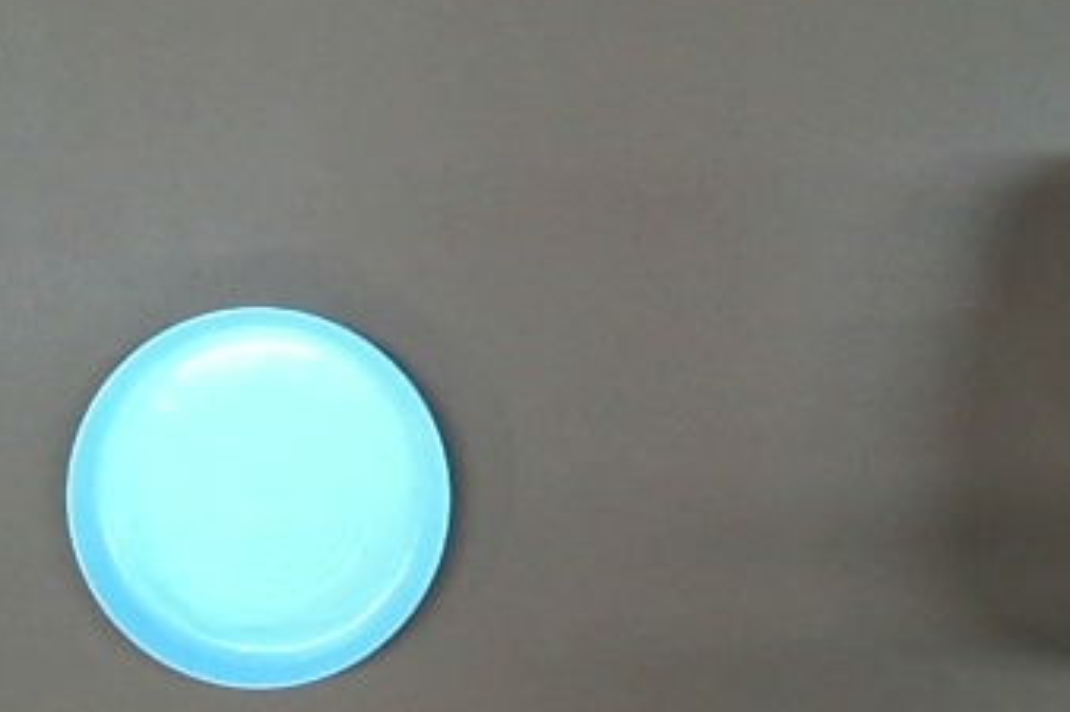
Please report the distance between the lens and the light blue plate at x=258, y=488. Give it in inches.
24.0 inches
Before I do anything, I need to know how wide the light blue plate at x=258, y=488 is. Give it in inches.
7.3 inches
